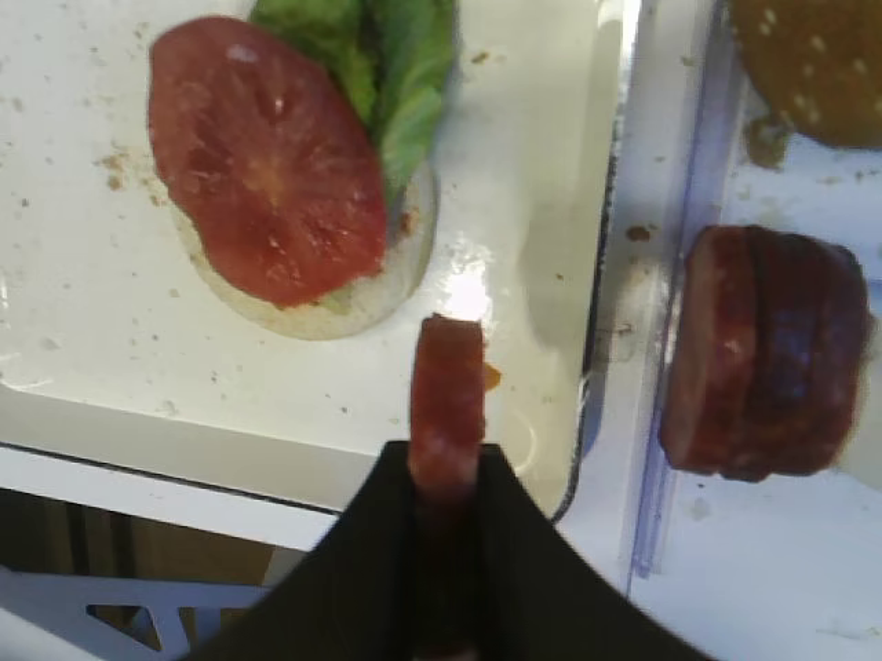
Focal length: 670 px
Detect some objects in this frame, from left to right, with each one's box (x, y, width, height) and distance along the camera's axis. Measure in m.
1. white tray: [0, 0, 620, 512]; 0.260 m
2. red tomato slice: [149, 17, 237, 290]; 0.187 m
3. bottom burger bun: [175, 162, 262, 178]; 0.217 m
4. green lettuce leaf: [249, 0, 129, 124]; 0.177 m
5. green lettuce leaf: [367, 0, 88, 202]; 0.184 m
6. red tomato slice: [408, 315, 77, 188]; 0.097 m
7. brown meat chunk: [660, 227, 97, 247]; 0.148 m
8. brown burger bun: [729, 0, 153, 149]; 0.124 m

